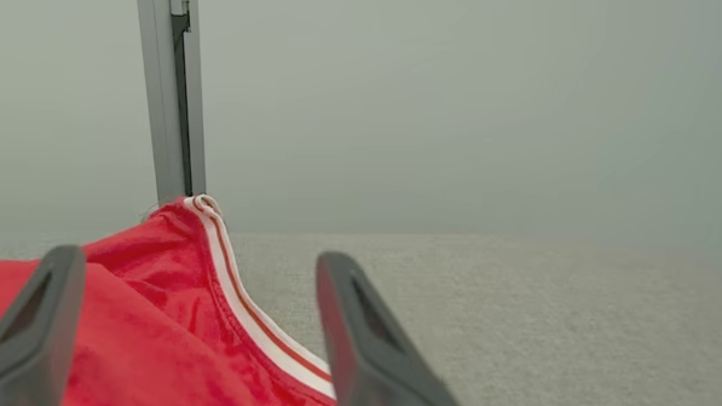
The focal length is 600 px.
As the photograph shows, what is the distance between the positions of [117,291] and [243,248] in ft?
0.571

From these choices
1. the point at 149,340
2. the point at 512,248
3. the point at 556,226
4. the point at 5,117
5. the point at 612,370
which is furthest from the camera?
the point at 556,226

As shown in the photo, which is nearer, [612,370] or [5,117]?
[612,370]

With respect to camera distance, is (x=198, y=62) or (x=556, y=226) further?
(x=556, y=226)

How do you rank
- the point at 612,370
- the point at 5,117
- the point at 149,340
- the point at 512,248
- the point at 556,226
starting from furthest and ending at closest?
the point at 556,226
the point at 5,117
the point at 512,248
the point at 612,370
the point at 149,340

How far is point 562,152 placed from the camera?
2.467 feet

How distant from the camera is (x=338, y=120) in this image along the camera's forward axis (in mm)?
708

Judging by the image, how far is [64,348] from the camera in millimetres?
80

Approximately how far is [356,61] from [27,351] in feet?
2.085

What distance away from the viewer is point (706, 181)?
0.786 metres

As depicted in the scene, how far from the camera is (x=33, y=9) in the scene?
1.993 feet

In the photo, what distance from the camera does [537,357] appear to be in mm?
342

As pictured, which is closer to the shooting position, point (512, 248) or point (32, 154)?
point (512, 248)

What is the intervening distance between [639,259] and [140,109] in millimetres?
513

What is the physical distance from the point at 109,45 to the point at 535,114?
483 mm

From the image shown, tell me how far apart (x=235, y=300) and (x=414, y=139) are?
458 mm

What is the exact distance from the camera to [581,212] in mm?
788

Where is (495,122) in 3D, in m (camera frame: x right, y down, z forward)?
(0.144, -0.090, 0.728)

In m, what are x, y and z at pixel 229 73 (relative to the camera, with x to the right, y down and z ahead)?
(-0.149, -0.150, 0.669)

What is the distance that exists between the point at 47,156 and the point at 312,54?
34.8 cm

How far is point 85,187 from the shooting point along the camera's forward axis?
0.702 m

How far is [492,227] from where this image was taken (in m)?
0.785

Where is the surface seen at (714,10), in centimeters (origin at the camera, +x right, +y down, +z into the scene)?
(34.6, -19.3, 70.0)
